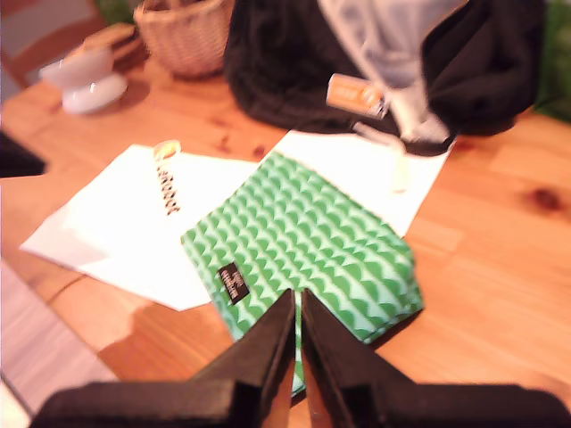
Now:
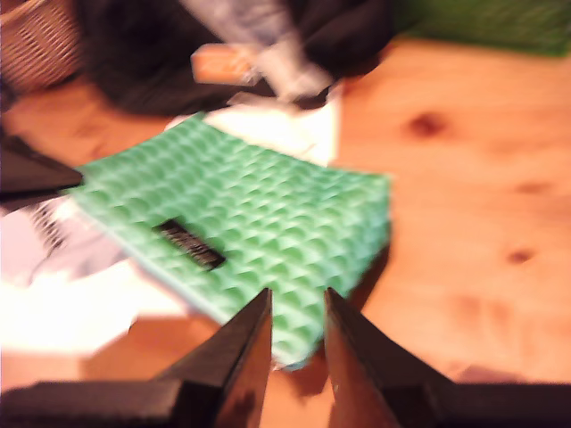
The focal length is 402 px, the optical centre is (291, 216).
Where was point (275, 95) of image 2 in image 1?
[398, 133]
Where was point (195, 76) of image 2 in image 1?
[328, 98]
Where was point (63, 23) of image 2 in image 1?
[226, 27]
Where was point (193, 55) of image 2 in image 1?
[331, 80]
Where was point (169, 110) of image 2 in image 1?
[294, 123]
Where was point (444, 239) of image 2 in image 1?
[532, 317]
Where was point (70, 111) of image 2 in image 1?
[209, 103]
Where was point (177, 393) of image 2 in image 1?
on the gripper
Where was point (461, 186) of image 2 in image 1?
[563, 271]
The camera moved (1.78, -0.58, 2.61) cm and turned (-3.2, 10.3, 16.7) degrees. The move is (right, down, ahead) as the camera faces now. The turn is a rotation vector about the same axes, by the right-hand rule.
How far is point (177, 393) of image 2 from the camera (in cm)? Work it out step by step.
Match in image 1: it moves with the camera, so can't triangulate
Depth ≈ 5.5 cm
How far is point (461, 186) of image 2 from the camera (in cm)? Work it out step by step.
Match in image 1: (563, 271)
Lens distortion: small
Corrected for the turn = (563, 271) rotated by (3.2, -10.3, -16.7) degrees = (469, 182)
Shift in x = 469 - 461 = 8 px, too small to triangulate
Depth ≈ 32.5 cm
